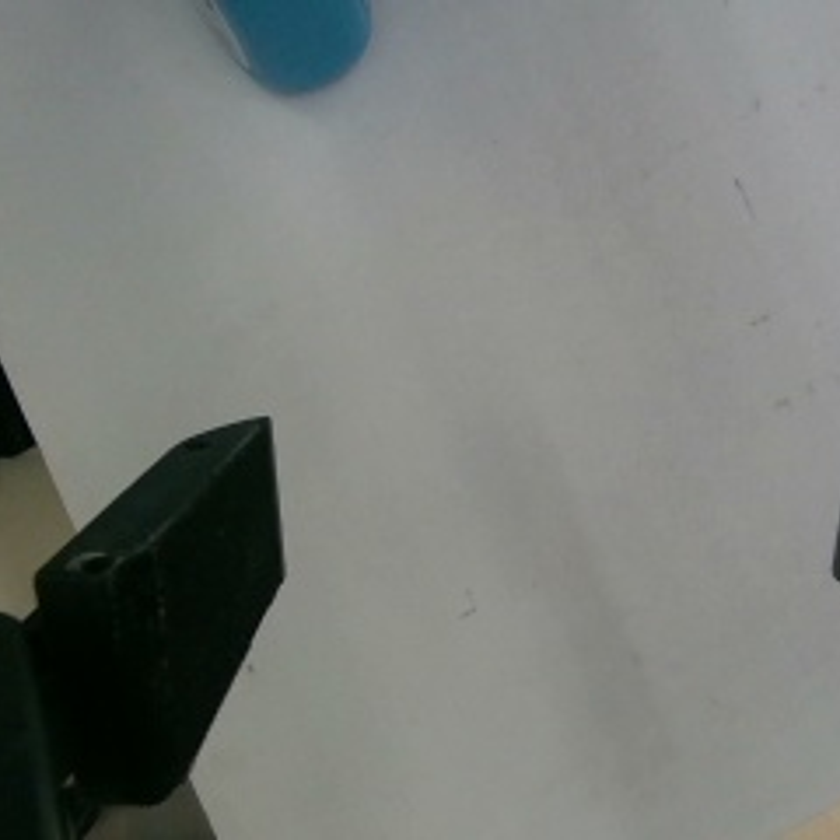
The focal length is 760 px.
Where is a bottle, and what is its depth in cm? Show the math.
Position in the image: (292, 40)
Edges: (229, 47), (365, 47)
Size in the image = 365 − 229 = 136 px
Physical size ≈ 4.0 cm
Distance from the camera = focal length × physical size ÷ size in the image = 760 × 4.0 ÷ 136 = 22.4 cm
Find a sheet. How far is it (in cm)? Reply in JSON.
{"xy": [589, 316], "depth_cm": 24.0}
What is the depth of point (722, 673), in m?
0.231
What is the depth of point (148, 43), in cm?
24.8
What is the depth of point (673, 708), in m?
0.231
